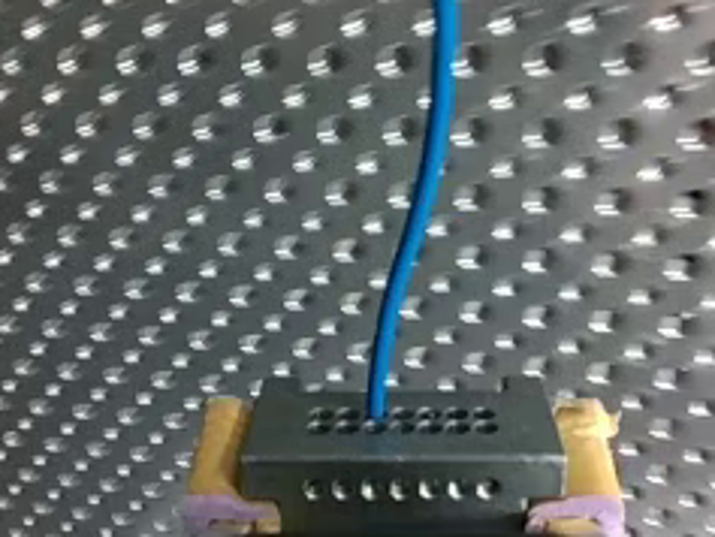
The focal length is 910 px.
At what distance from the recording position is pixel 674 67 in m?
0.226

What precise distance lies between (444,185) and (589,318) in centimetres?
6.0

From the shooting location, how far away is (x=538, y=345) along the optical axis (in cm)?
28.2

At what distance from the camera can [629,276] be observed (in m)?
0.260

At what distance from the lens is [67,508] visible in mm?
400

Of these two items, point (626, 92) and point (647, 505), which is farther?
point (647, 505)

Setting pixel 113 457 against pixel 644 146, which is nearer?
pixel 644 146

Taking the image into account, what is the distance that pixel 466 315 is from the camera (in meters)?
0.286

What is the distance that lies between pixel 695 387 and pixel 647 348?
1.9 centimetres

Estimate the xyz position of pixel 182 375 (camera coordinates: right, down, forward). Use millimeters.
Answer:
(-64, 39, 335)

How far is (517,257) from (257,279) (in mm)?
87

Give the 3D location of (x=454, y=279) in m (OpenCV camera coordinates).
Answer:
(0.030, 0.003, 0.282)

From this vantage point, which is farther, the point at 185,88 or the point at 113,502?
the point at 113,502

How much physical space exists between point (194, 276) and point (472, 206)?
0.101 meters

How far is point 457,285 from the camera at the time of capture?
280 millimetres

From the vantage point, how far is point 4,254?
1.092ft

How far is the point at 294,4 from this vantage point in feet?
0.813

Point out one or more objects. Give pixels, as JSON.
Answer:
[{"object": "connector", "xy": [399, 438]}, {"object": "blue cable", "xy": [414, 218]}]
